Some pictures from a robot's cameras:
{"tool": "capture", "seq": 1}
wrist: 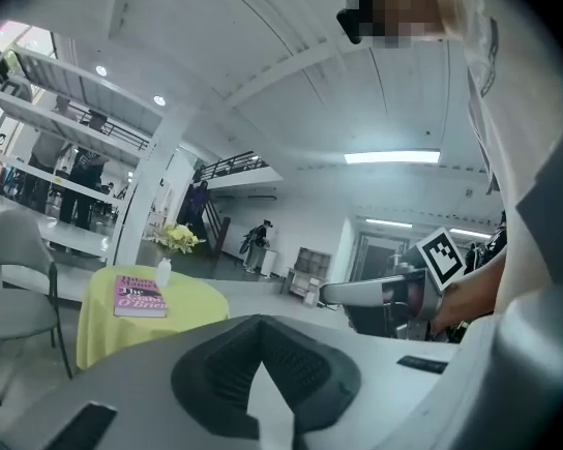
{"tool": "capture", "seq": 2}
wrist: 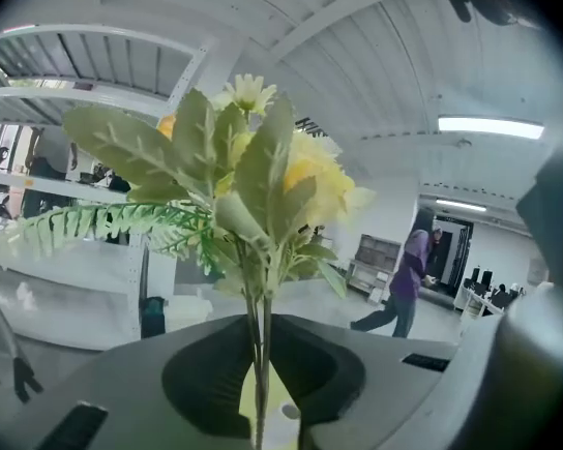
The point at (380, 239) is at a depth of 10.1 feet.
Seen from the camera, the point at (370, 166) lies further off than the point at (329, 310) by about 3.2 feet.
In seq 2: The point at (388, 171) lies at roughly 10.1 feet from the camera.
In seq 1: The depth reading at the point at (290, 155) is 9.7 feet.
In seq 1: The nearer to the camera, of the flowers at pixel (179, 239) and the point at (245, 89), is the flowers at pixel (179, 239).
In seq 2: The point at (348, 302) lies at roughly 8.4 feet from the camera.
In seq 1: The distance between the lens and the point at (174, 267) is 6.9 feet.
